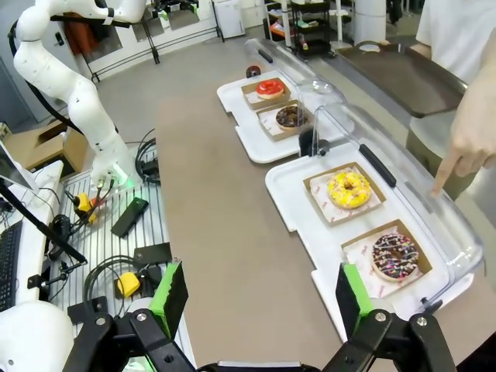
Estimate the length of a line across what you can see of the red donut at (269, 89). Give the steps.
Real size ≈ 9.1 cm
Edges: (256, 92), (283, 86)
Size in the image = √((283 − 256)² + (92 − 86)²) = 28 px
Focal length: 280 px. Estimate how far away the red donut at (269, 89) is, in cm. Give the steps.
Depth = focal length × real size / size in the image = 280 × 9.1 / 28 = 91.0 cm
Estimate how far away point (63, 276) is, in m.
0.692
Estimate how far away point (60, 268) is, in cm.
71.2
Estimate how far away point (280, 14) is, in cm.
281.3
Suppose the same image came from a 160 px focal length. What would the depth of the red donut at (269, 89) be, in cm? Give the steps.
Depth = focal length × real size / size in the image = 160 × 9.1 / 28 = 52.0 cm
